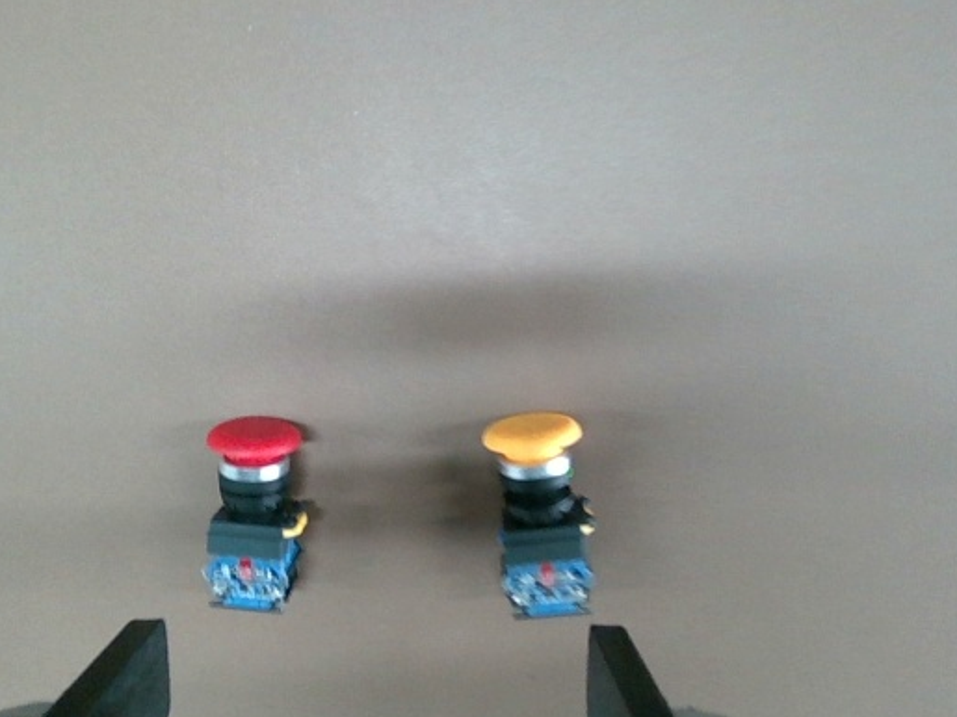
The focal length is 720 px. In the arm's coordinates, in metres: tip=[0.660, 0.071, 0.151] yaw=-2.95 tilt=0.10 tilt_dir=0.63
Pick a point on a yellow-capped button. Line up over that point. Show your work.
Yellow-capped button: at (528, 439)
Where the gripper would land: (434, 462)
Gap right in the image ≈ 0.040 m
Gap up in the image ≈ 0.017 m
Image right, in the arm's axes = (cos(yaw), sin(yaw)) = (cos(-2.95), sin(-2.95)) = (-0.982, -0.190)
Image up, in the arm's axes = (-sin(yaw), cos(yaw)) = (0.190, -0.982)
Move = gap right × image right + gap up × image up = 0.040 × (-0.982, -0.190) + 0.017 × (0.190, -0.982) = (-0.036, -0.024) m
Target = tip + move = (0.660, 0.071) + (-0.036, -0.024) = (0.624, 0.047) m
Length of the move = √((-0.036)² + (-0.024)²) = 0.043 m
Lined up already (within 0.02 m)? 0.043 ≥ 0.02, so no
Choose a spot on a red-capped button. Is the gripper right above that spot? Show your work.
Red-capped button: at (251, 443)
Where the gripper would land: (434, 462)
Gap right in the image ≈ -0.071 m
Gap up in the image ≈ 0.015 m
Image right, in the arm's axes = (cos(yaw), sin(yaw)) = (cos(-2.95), sin(-2.95)) = (-0.982, -0.190)
Image up, in the arm's axes = (-sin(yaw), cos(yaw)) = (0.190, -0.982)
Move = gap right × image right + gap up × image up = -0.071 × (-0.982, -0.190) + 0.015 × (0.190, -0.982) = (0.073, -0.001) m
Target = tip + move = (0.660, 0.071) + (0.073, -0.001) = (0.733, 0.070) m
Length of the move = √(0.073² + (-0.001)²) = 0.073 m
Lined up (within 0.02 m)? 0.073 ≥ 0.02, so no
